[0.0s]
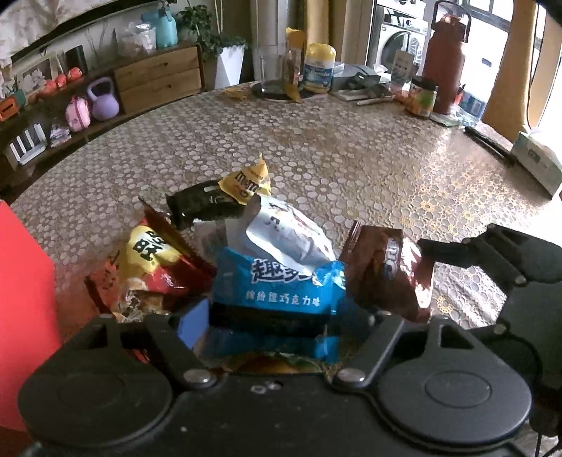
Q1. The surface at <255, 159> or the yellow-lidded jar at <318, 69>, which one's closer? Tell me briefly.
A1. Looks like the surface at <255, 159>.

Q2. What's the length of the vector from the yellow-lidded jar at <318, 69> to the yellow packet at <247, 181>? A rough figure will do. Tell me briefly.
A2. About 361mm.

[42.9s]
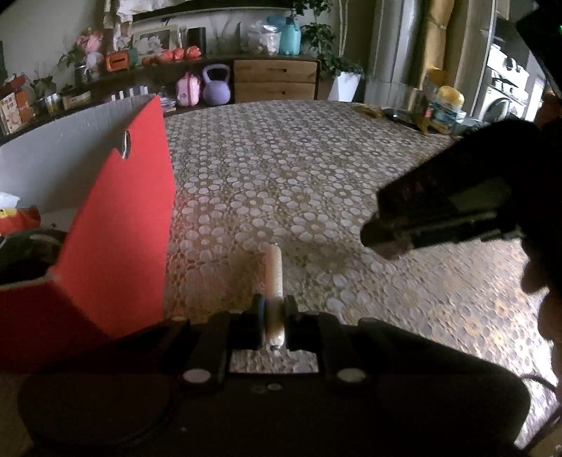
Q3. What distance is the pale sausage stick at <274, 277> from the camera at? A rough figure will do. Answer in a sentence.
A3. The pale sausage stick at <274, 277> sits about 149mm away.

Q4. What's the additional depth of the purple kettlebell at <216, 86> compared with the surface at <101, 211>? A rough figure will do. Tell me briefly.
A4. About 1249mm.

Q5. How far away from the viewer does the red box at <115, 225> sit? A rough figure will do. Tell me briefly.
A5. 109mm or so.

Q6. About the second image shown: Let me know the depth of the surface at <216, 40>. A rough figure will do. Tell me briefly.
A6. Roughly 1372mm from the viewpoint.

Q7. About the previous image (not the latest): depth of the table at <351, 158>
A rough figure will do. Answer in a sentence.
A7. The depth is 341mm.

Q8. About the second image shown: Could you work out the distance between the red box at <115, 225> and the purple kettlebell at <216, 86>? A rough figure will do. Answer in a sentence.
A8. I get 1554mm.

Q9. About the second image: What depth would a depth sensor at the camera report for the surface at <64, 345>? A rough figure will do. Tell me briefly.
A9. 77mm, roughly.

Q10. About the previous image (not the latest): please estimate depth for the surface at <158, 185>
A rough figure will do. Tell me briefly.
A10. Around 305mm.

